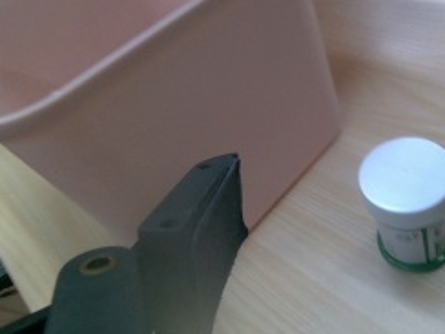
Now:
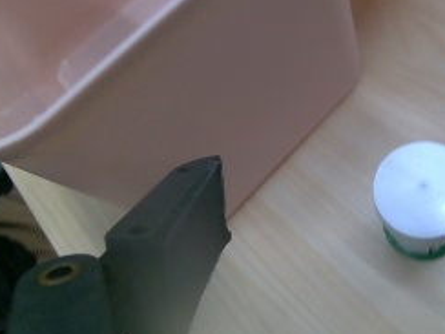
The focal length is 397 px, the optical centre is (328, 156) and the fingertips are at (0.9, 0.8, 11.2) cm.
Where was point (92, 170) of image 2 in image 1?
[91, 167]
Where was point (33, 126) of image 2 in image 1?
[46, 101]
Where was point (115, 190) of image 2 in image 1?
[114, 207]
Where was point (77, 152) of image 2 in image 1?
[80, 140]
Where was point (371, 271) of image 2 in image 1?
[369, 289]
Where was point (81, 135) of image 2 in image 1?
[86, 122]
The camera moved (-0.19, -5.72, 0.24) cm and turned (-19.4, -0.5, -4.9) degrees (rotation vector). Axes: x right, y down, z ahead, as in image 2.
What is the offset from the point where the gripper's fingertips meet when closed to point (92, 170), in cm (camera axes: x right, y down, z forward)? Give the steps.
Same point in image 1: (91, 167)
Lens distortion: small
Without the rotation = (91, 167) rotated by (19.4, 0.5, 4.9) degrees = (88, 7)
Disparity in y = 7 - 170 = -163 px
Pixels from centre = 7 - 156 = -149 px
Depth = (focal length × move down - pixels from centre × move ahead) / disparity = (397 × (-5.72) - (-149) × 0.24) / (-163) = (-2270.84 - (-35.76)) / (-163) = -2235.08 / (-163) = 13.7 cm
Right of the camera = (x - centre x) × depth / focal length = (92 - 328) × 13.7 / 397 = -8.1 cm
Down from the camera = (y - centre y) × depth / focal length = (170 - 156) × 13.7 / 397 = 0.5 cm
From the fingertips = (right, down, depth) - fingertips = (-8.1, 0.5, 13.7) - (0.9, 0.8, 11.2) = (-9.0, -0.3, 2.5) cm
Would closing now pinch that exact spot? no
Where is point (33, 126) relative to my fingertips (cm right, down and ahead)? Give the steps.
Same point in image 1: (46, 101)
Lens distortion: small
Without the rotation = (46, 101) rotated by (19.4, 0.5, 4.9) degrees = (29, -76)
Disparity in y = -76 - 126 = -202 px
Pixels from centre = -76 - 156 = -232 px
Depth = (focal length × move down - pixels from centre × move ahead) / disparity = (397 × (-5.72) - (-232) × 0.24) / (-202) = (-2270.84 - (-55.68)) / (-202) = -2215.16 / (-202) = 11.0 cm
Right of the camera = (x - centre x) × depth / focal length = (33 - 328) × 11.0 / 397 = -8.2 cm
Down from the camera = (y - centre y) × depth / focal length = (126 - 156) × 11.0 / 397 = -0.8 cm
From the fingertips = (right, down, depth) - fingertips = (-8.2, -0.8, 11.0) - (0.9, 0.8, 11.2) = (-9.1, -1.6, -0.2) cm
Would closing now pinch that exact spot? no
